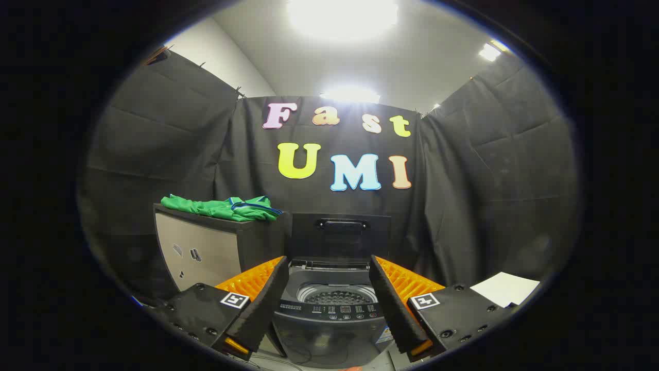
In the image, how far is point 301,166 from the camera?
119.1 cm

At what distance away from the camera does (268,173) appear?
3.682 ft

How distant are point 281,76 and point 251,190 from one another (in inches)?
94.44

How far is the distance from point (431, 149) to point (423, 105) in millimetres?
2094

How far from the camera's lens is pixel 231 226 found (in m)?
0.293

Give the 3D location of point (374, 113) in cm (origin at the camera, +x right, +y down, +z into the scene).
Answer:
(36.5, -77.3, 132.9)

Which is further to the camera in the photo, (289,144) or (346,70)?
(346,70)

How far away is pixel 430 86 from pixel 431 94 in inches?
8.97

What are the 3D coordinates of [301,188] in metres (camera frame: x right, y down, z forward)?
(-0.226, 0.001, 1.148)

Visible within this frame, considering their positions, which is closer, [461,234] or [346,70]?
[461,234]

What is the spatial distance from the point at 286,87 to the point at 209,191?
8.475ft

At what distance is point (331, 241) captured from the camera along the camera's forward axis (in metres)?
0.573

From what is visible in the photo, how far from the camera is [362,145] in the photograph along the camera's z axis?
1242 millimetres

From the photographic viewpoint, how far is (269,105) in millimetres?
1225

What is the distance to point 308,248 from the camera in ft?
1.893

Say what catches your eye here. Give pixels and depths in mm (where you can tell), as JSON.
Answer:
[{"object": "washer", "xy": [334, 320]}, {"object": "shirt", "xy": [227, 207]}, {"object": "cabinet", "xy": [206, 252], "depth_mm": 276}, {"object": "sheet", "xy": [506, 288]}]

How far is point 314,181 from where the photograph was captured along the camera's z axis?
45.91 inches

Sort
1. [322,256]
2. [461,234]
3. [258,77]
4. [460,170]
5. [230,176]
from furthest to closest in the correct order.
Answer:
[258,77] > [230,176] > [460,170] > [461,234] > [322,256]
